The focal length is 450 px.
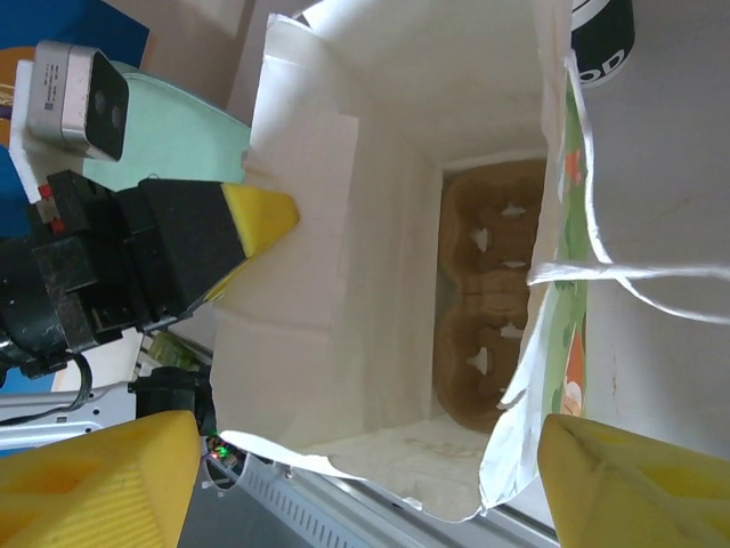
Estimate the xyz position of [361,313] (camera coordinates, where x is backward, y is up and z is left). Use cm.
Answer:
(-24.0, -2.1, 0.1)

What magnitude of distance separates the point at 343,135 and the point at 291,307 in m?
0.09

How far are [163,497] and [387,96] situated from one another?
0.770 ft

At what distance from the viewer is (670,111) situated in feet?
1.12

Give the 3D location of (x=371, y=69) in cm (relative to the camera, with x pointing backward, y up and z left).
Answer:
(-24.2, 11.1, -0.5)

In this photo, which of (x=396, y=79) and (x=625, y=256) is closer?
(x=396, y=79)

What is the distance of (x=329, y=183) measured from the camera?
9.01 inches

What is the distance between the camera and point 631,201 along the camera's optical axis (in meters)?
0.35

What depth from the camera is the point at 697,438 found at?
11.67 inches

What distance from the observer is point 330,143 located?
0.752 ft

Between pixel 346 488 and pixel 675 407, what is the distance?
314mm

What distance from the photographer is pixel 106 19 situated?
27.36 inches

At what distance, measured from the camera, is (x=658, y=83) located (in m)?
0.35

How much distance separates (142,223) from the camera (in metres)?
0.19

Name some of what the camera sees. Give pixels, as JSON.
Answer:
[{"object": "brown cardboard carrier", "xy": [491, 308]}]

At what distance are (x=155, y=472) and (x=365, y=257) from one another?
178mm

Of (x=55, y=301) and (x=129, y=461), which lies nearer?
(x=129, y=461)

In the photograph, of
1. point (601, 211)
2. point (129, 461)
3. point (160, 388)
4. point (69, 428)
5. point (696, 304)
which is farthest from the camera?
point (160, 388)
